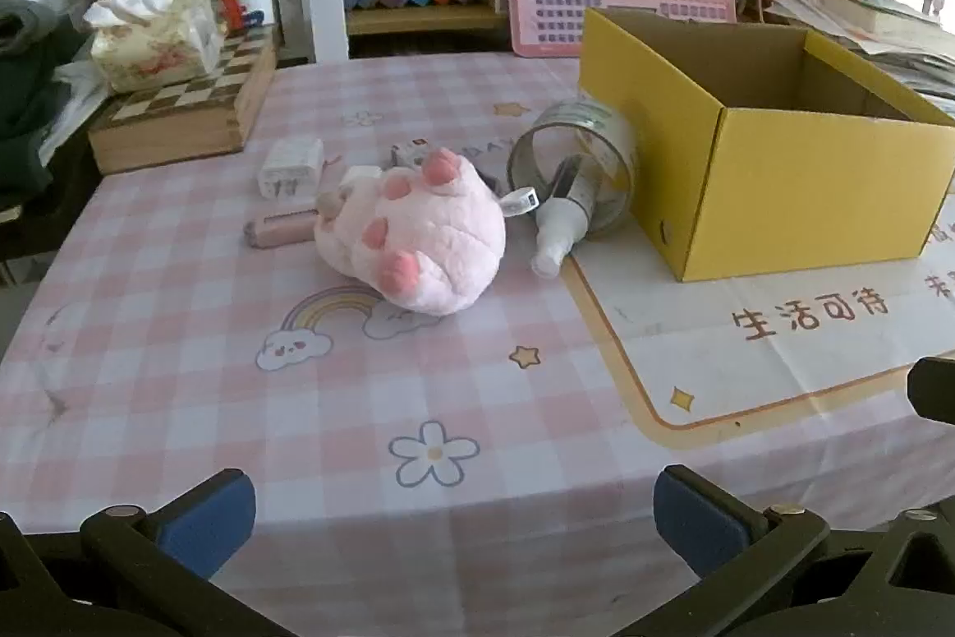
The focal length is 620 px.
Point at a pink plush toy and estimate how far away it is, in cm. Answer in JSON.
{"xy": [417, 235], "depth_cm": 30.1}
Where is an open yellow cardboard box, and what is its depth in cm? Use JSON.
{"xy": [767, 153], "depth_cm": 30.5}
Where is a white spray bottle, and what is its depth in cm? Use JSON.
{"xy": [555, 231], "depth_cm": 36.1}
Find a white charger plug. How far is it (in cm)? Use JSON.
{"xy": [291, 166], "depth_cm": 43.0}
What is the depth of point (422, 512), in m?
0.256
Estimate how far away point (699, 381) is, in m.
0.306
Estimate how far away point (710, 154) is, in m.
0.306
